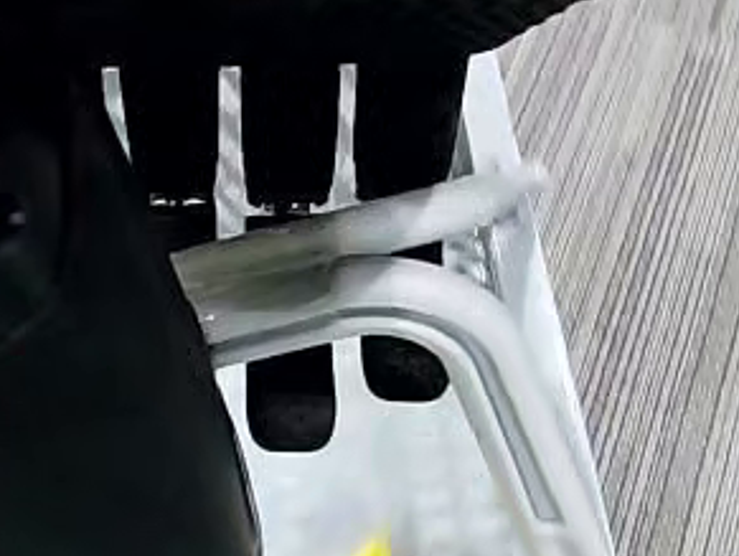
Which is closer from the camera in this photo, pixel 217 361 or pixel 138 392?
pixel 138 392

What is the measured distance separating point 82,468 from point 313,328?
0.121 feet

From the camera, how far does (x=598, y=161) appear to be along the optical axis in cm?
79.8

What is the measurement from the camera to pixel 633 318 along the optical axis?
71.3cm

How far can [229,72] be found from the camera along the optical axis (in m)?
0.184

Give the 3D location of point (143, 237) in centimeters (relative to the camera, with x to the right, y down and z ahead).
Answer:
(-1.9, -0.4, 6.4)

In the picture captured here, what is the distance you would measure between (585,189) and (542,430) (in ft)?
2.298

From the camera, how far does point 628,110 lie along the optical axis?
828mm

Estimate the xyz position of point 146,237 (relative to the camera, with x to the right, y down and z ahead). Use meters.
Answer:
(-0.019, -0.004, 0.064)

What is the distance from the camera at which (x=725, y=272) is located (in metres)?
0.736

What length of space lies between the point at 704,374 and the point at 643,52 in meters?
0.360

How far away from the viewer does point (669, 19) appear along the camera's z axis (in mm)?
888

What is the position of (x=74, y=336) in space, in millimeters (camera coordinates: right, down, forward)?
(-23, 5, 57)

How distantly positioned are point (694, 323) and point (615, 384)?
91 millimetres

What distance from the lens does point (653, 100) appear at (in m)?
0.833

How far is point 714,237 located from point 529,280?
690 millimetres

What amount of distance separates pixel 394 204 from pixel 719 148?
786 millimetres

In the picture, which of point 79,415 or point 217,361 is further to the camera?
point 217,361

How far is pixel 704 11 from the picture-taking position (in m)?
0.894

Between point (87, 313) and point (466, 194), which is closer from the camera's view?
point (87, 313)

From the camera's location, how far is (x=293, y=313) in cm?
9.3
